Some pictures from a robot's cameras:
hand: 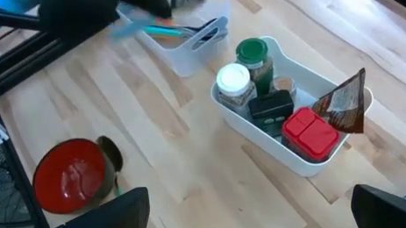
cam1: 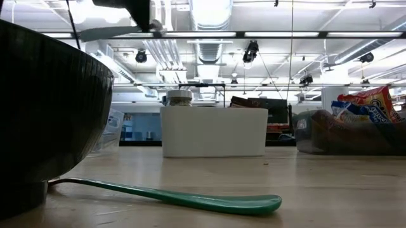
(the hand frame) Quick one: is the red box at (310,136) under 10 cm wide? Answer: Yes
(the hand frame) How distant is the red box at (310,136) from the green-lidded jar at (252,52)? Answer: Approximately 14.0 cm
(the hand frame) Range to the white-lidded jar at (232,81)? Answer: Approximately 37.3 cm
